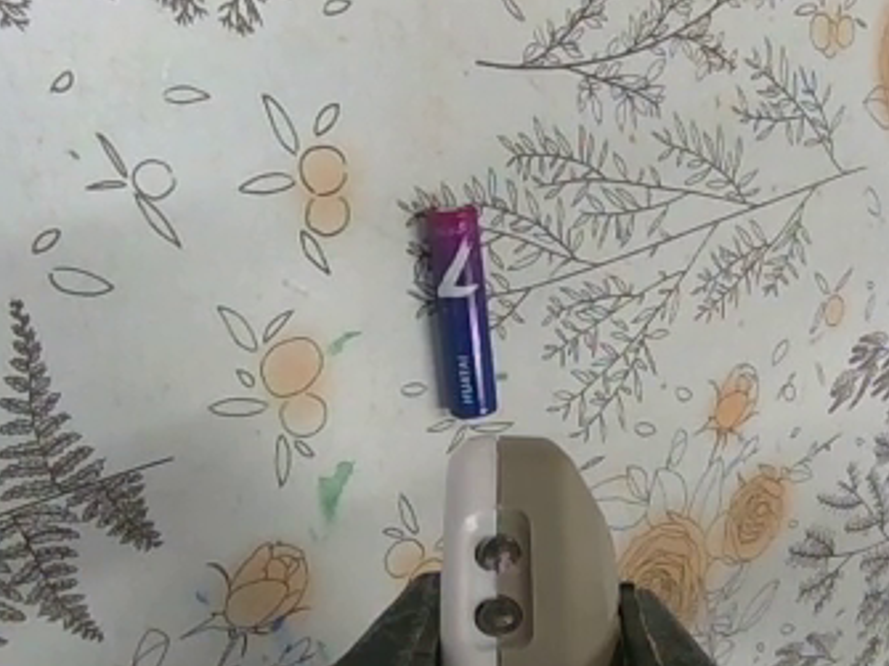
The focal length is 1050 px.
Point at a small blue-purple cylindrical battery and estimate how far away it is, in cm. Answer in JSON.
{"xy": [455, 232], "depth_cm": 20.2}
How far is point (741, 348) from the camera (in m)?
0.281
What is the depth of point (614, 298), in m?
0.246
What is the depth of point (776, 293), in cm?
28.4
